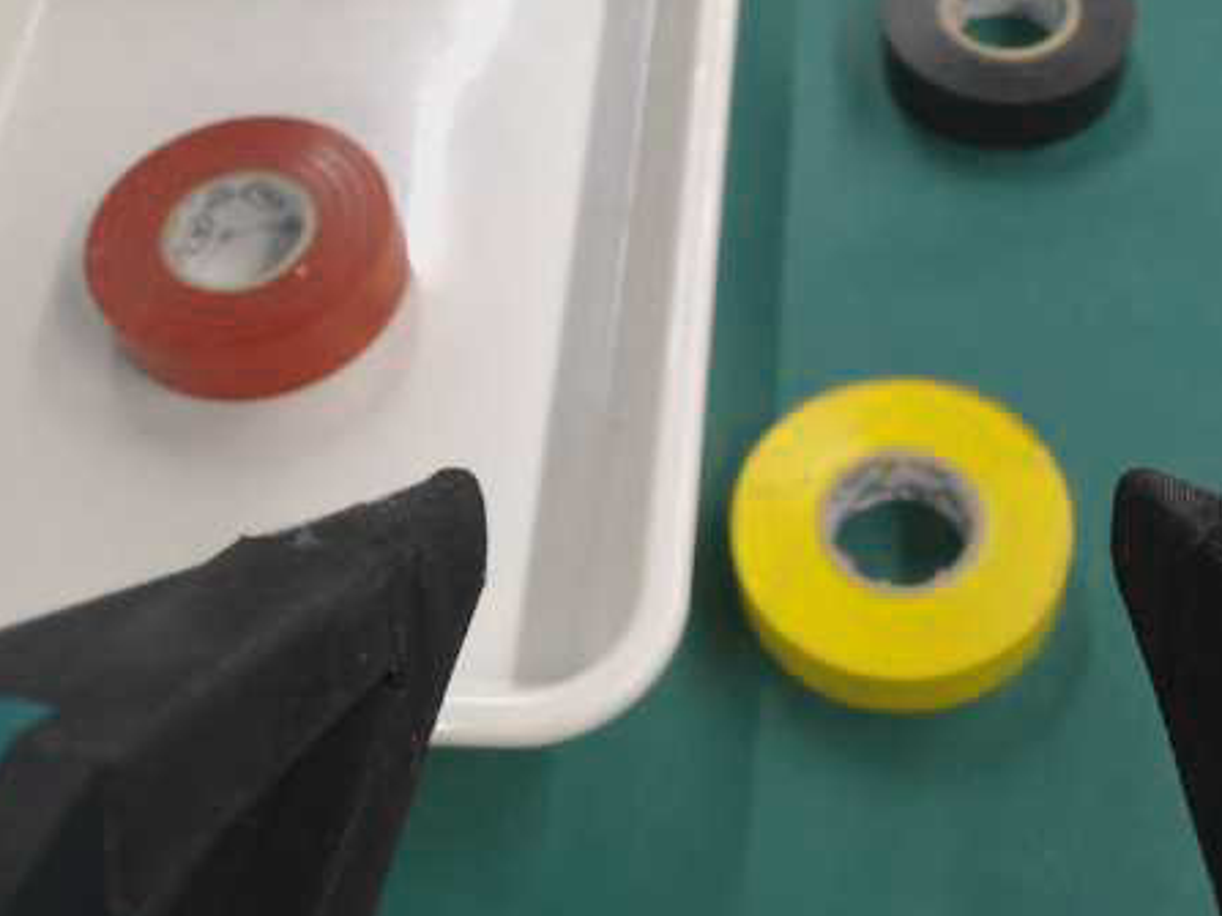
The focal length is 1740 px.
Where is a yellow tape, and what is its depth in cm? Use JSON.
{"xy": [873, 646], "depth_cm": 36.6}
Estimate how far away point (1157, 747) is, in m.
0.372
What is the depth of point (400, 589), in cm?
13.9
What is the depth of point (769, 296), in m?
0.437
